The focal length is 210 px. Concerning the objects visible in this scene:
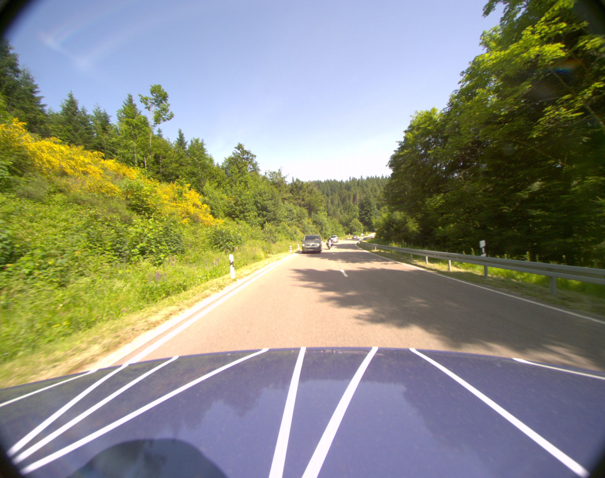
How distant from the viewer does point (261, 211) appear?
3814cm

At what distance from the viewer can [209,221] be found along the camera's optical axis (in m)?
23.1

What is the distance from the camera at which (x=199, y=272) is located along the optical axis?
9.63 metres

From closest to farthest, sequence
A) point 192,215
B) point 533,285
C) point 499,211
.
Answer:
point 533,285
point 499,211
point 192,215

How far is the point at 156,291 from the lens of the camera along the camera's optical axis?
6636mm

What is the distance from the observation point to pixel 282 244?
29.8 m

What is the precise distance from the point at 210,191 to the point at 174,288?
25919mm

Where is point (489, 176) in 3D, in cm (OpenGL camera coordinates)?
(1217, 422, -1389)

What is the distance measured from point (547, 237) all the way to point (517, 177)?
3.25m

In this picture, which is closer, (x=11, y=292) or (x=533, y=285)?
(x=11, y=292)

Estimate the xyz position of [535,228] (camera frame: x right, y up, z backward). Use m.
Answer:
(11.19, 0.61, -10.24)

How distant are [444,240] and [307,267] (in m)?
23.4

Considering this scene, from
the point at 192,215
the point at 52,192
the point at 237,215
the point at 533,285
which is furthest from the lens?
the point at 237,215

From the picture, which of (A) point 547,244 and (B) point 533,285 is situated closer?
(B) point 533,285

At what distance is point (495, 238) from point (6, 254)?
772 inches

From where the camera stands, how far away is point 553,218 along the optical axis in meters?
9.10

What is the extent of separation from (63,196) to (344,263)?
16.5 metres

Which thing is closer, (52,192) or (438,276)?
(438,276)

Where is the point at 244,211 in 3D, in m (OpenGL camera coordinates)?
(-9.43, 4.73, -33.88)

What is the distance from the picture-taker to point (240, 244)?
18.1 m

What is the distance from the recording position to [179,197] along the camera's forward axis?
23734mm

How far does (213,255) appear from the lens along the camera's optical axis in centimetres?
1415

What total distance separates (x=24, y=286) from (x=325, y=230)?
208ft
